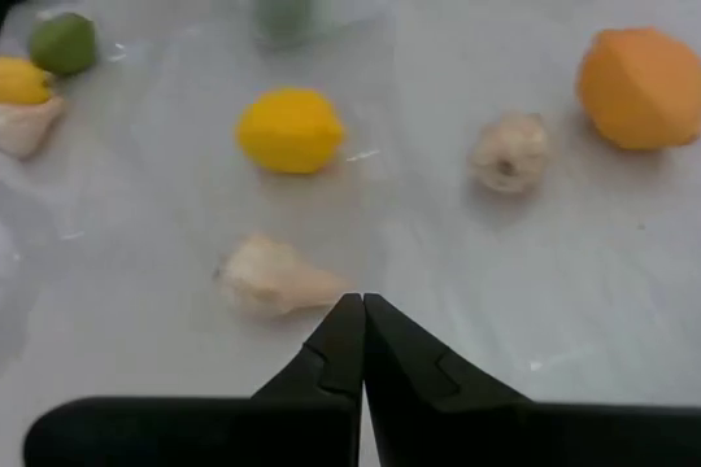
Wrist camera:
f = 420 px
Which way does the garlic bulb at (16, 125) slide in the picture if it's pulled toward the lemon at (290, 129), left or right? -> right
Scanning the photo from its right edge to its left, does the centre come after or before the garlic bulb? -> before
